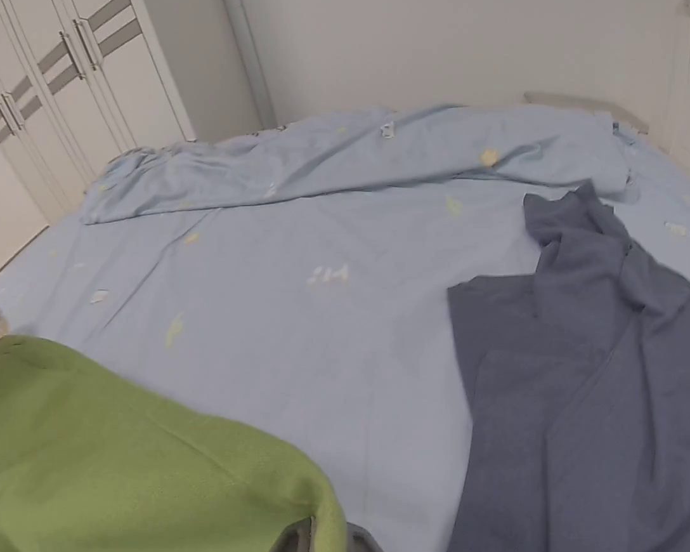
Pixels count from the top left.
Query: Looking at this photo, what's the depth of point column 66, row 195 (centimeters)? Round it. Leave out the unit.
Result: 157
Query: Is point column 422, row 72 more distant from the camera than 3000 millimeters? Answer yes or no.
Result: no
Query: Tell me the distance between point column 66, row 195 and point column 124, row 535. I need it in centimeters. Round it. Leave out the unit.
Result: 217
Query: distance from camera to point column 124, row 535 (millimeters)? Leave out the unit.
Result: 138
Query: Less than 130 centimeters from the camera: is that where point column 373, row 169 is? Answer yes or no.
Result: yes
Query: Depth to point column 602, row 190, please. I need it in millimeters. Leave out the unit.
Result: 462
